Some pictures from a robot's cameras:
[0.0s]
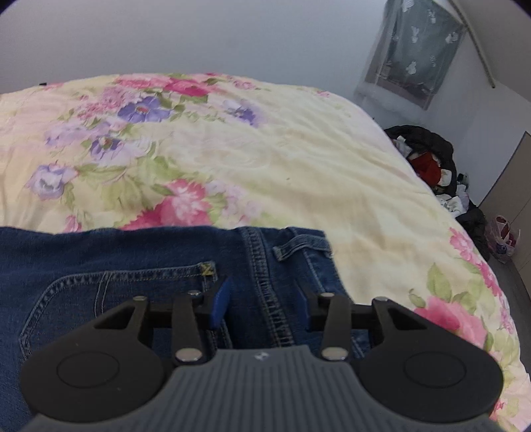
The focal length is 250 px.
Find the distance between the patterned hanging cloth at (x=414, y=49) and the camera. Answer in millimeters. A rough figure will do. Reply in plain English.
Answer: The camera is 1382 millimeters from the patterned hanging cloth at (x=414, y=49).
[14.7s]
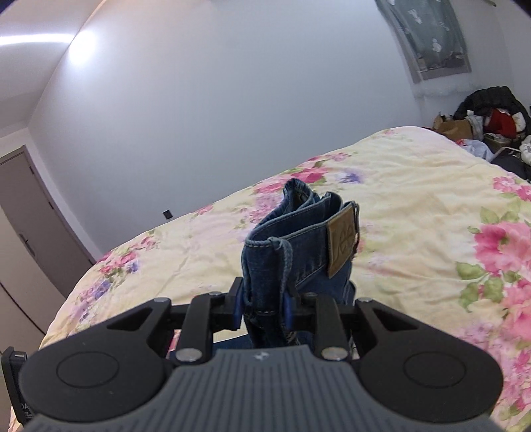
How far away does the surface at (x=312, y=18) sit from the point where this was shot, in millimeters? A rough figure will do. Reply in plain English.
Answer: The camera is 1407 millimeters from the surface at (x=312, y=18).
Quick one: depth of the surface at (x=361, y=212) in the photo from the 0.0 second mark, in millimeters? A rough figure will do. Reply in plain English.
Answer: 284 millimeters or so.
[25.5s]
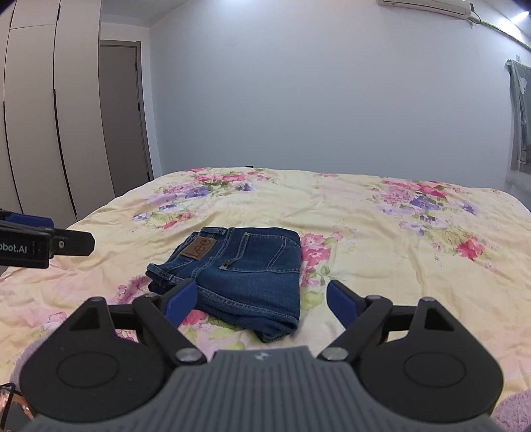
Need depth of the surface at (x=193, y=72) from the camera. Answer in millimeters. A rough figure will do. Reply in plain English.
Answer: It's about 2250 millimeters away.
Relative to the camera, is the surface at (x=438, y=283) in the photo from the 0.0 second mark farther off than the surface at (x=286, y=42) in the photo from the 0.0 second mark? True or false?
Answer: False
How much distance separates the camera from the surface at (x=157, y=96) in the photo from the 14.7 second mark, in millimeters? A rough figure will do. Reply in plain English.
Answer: Estimated at 1779 millimeters.
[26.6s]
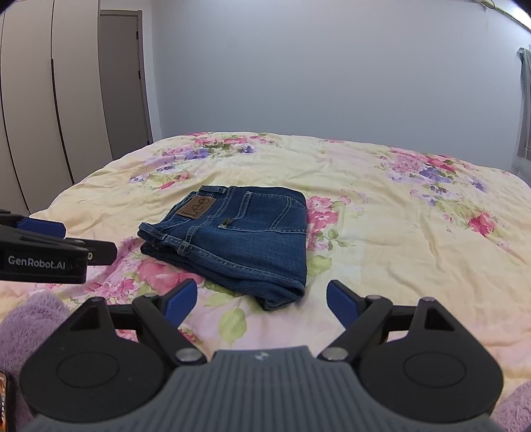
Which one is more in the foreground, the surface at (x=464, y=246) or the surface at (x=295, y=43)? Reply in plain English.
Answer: The surface at (x=464, y=246) is nearer the lens.
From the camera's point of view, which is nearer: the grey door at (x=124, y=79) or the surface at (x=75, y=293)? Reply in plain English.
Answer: The surface at (x=75, y=293) is closest.
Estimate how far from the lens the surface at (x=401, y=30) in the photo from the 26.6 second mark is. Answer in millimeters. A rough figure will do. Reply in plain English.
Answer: About 1270 millimeters.
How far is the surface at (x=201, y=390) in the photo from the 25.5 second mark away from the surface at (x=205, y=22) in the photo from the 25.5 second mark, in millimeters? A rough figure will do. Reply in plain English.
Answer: About 2946 millimeters.
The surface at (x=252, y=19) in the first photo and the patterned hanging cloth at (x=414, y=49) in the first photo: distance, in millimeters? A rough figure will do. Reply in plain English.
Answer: ~1337 millimeters
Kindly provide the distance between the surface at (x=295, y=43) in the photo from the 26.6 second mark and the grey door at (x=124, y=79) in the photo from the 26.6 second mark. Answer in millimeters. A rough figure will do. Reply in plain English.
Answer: 1844 millimeters
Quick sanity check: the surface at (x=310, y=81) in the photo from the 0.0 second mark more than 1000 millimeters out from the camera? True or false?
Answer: True
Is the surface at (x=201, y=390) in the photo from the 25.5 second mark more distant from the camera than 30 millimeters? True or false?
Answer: True
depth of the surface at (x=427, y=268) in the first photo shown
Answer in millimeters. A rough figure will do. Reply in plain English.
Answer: Roughly 247 millimeters from the viewpoint.
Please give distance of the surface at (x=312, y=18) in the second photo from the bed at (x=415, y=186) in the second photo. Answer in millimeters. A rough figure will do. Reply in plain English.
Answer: Roughly 1748 millimeters in a straight line.
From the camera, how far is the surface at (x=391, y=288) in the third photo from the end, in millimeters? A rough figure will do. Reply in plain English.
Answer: 351 millimeters from the camera.
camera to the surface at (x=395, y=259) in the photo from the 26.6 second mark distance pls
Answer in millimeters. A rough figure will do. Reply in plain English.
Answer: I'd estimate 362 millimeters.
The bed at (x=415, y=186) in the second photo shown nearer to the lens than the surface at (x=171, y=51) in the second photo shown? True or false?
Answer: True
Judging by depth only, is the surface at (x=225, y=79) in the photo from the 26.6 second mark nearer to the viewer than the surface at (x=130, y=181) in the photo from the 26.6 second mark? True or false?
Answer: False
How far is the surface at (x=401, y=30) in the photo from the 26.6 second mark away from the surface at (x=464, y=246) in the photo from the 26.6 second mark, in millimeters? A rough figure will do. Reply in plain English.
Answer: About 1934 millimeters apart.
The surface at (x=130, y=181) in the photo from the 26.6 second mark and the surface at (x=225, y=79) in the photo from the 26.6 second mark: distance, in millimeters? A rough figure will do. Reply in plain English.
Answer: The distance is about 1927 millimeters.
